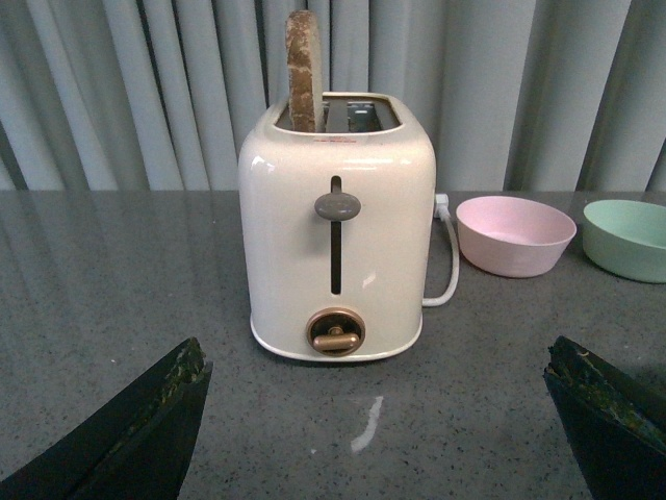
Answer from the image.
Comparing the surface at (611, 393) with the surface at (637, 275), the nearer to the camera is the surface at (611, 393).
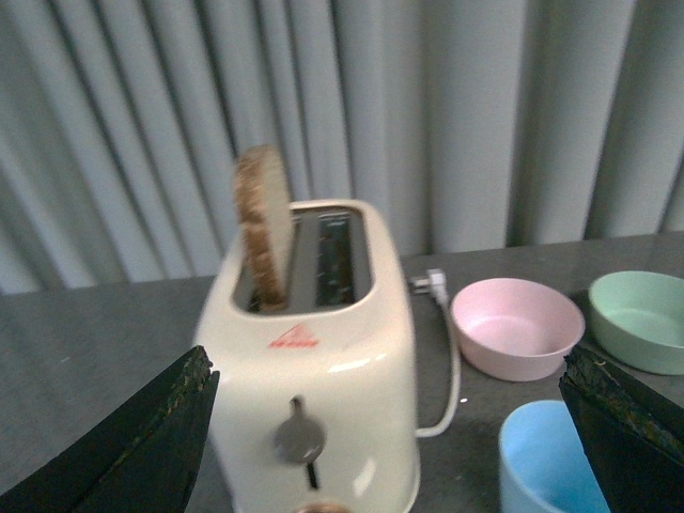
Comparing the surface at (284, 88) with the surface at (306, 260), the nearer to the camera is the surface at (306, 260).
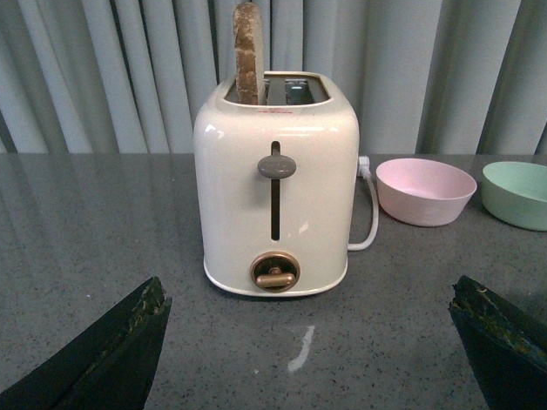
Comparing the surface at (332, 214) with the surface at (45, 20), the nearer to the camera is the surface at (332, 214).
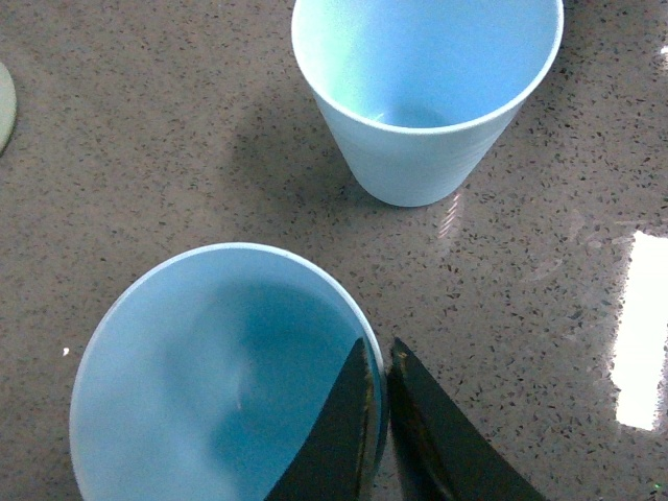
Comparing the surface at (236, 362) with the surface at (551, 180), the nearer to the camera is the surface at (236, 362).
